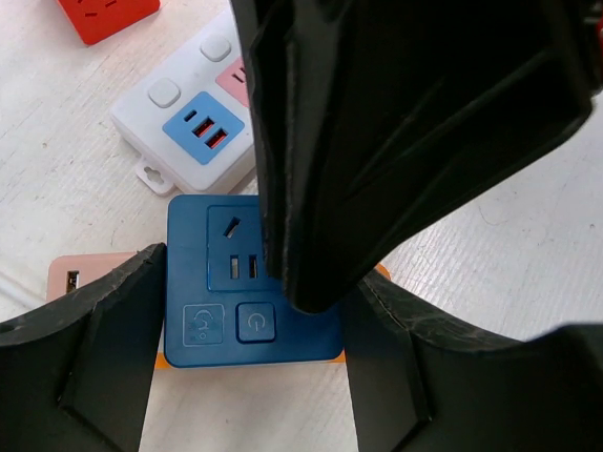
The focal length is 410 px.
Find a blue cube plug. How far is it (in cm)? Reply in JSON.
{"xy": [228, 317], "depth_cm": 13.5}
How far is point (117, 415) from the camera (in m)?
0.097
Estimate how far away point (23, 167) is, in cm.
25.2
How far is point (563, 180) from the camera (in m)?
0.260
